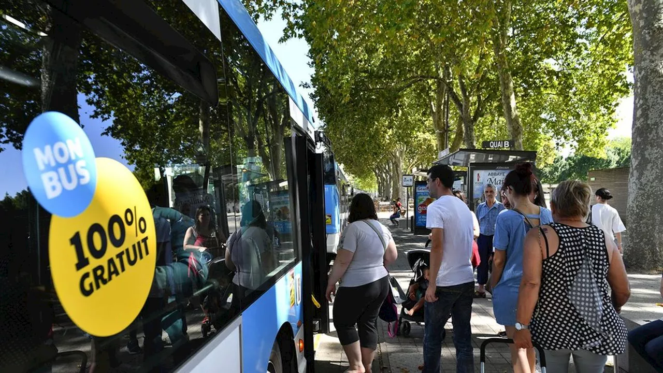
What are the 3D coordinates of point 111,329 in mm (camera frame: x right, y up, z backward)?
(-572, -371, -1272)

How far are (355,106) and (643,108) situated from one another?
12.5 metres

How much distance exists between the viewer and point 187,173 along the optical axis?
1.83 metres

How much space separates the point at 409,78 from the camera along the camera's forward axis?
74.0 feet

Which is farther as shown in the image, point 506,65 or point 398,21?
point 506,65

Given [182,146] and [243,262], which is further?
[243,262]

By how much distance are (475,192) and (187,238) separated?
37.7ft

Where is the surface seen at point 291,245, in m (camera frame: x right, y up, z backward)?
(-0.31, -0.46, -3.80)

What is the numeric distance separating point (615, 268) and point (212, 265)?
92.8 inches

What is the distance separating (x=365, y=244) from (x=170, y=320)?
2.73 m

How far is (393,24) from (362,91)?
12.1 m

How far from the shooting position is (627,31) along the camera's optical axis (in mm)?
16094

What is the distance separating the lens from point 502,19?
12.3 metres

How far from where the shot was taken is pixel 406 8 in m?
9.09

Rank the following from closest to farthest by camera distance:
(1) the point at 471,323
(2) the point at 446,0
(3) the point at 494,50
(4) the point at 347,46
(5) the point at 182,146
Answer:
(5) the point at 182,146, (1) the point at 471,323, (2) the point at 446,0, (4) the point at 347,46, (3) the point at 494,50

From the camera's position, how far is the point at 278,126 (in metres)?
3.80

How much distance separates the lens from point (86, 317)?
1.17 metres

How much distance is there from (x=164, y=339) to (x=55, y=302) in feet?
1.67

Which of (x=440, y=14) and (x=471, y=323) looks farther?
(x=440, y=14)

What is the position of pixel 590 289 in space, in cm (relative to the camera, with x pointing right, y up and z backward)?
(147, -59, -277)

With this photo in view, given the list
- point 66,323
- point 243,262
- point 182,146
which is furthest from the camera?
point 243,262

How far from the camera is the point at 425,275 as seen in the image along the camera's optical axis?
5.62m

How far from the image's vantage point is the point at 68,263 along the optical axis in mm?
1131
